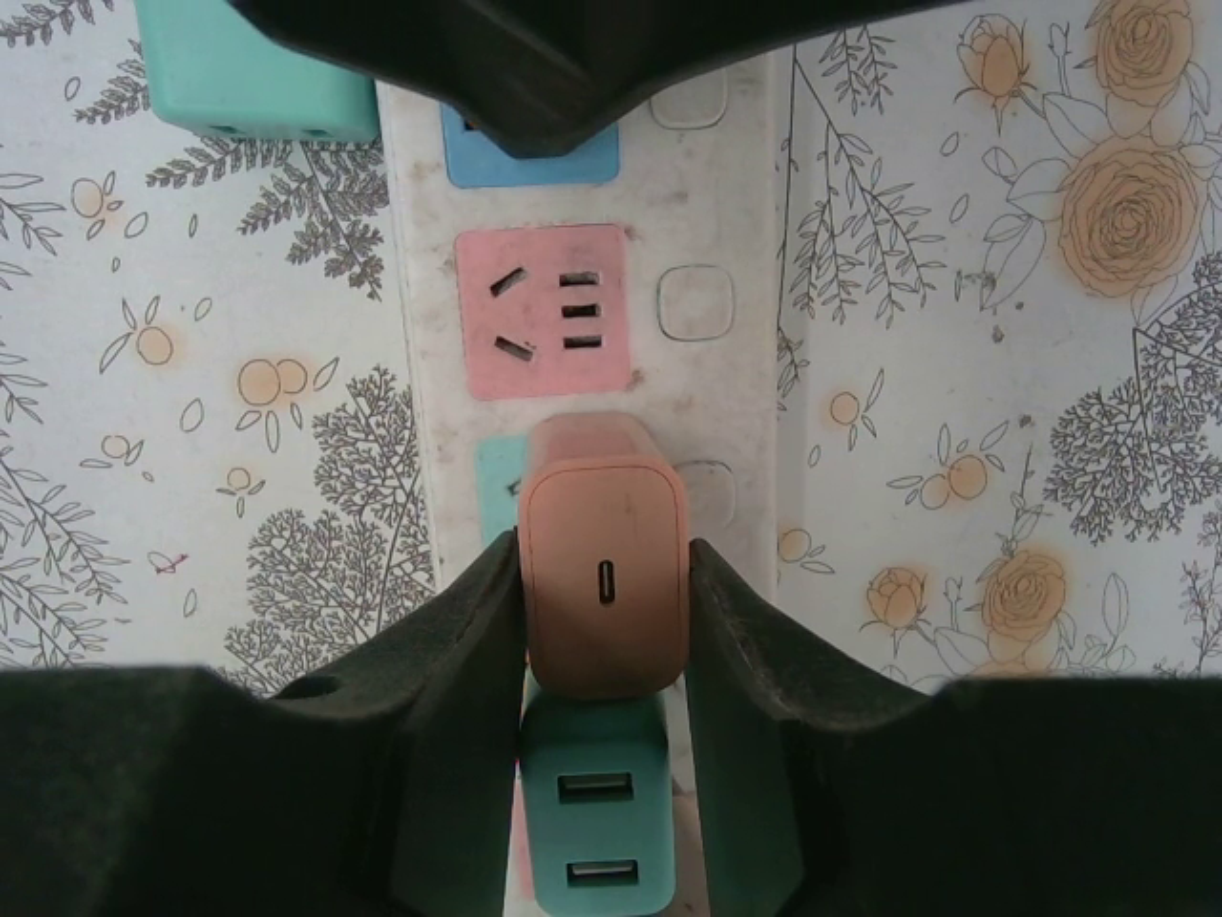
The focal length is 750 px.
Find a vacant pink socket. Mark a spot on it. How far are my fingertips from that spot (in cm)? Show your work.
Where the fingertips would meet: at (606, 552), depth ≈ 14.9 cm
Vacant pink socket: at (541, 291), depth ≈ 15.2 cm
Ahead = object depth - fingertip depth = 15.2 - 14.9 = 0.3 cm
Right of the fingertips ≈ -1.3 cm
Down from the fingertips ≈ -5.2 cm
Distance = √(ahead² + right² + down²) = √(0.3² + (-1.3)² + (-5.2)²) = 5.4 cm
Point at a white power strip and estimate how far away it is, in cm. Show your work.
Position in the image: (690, 199)
Edge pixels: (409, 336), (774, 327)
Size in the image = √((774 - 409)² + (336 - 327)²) = 365 px
Real size ≈ 7.6 cm
Depth = focal length × real size / size in the image = 750 × 7.6 / 365 = 15.6 cm
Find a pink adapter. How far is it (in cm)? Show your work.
Position in the image: (604, 501)
Edge pixels: (522, 555), (688, 555)
Size in the image = 688 - 522 = 166 px
Real size ≈ 2.7 cm
Depth = focal length × real size / size in the image = 750 × 2.7 / 166 = 12.2 cm
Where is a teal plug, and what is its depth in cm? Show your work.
Position in the image: (596, 768)
Edge pixels: (526, 809), (671, 796)
Size in the image = √((671 - 526)² + (809 - 796)²) = 146 px
Real size ≈ 2.5 cm
Depth = focal length × real size / size in the image = 750 × 2.5 / 146 = 12.8 cm
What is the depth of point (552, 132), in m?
0.127
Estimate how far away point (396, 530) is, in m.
0.191
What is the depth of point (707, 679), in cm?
10.8
